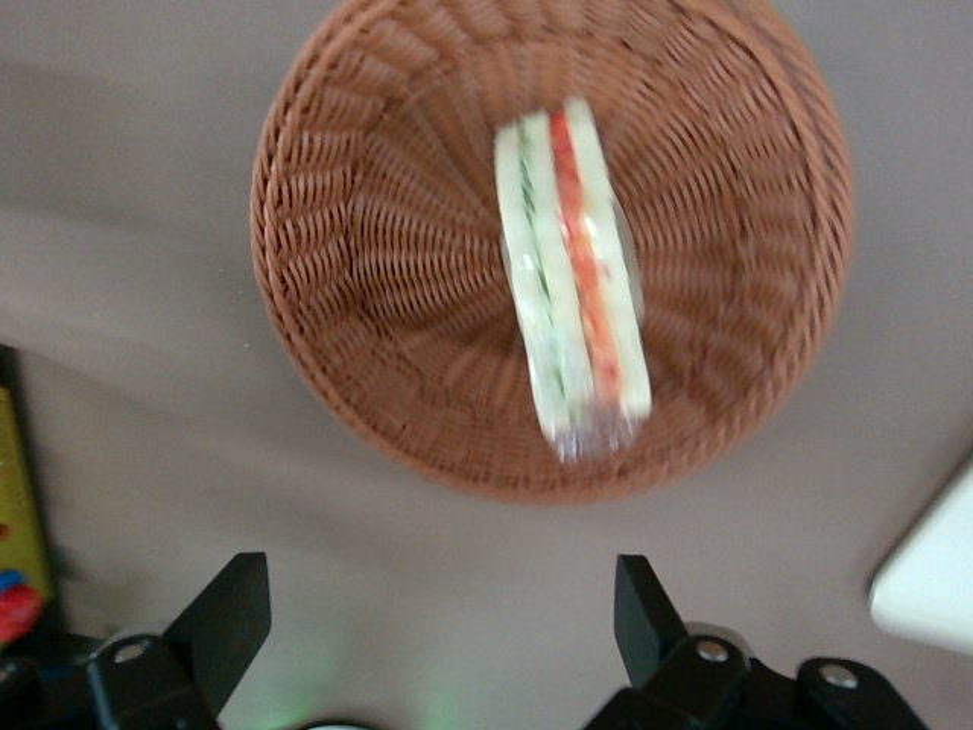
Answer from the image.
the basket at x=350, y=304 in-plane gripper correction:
72 mm to the left and 60 mm up
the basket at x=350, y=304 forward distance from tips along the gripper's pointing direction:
207 mm
